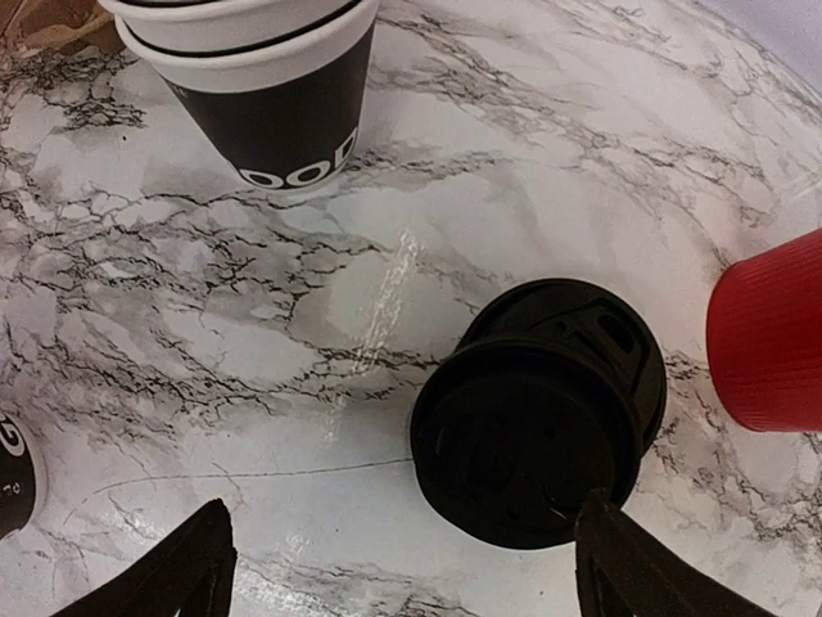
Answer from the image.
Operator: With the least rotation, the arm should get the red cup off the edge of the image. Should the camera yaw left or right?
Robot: left
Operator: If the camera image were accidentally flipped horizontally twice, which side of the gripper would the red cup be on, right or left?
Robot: right
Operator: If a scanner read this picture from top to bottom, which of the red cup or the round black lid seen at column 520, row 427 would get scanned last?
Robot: the round black lid
